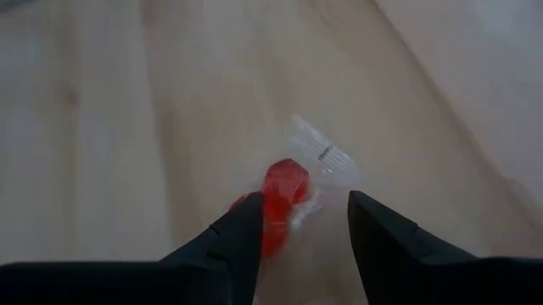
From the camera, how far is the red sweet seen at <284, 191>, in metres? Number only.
0.113
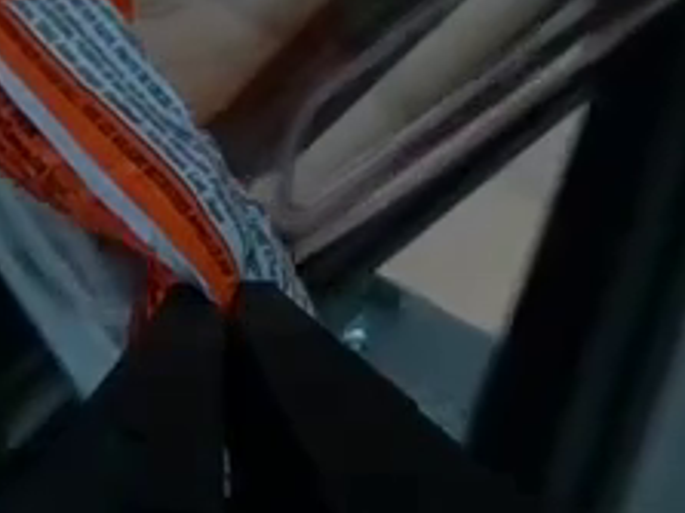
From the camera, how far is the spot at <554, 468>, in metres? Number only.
0.182
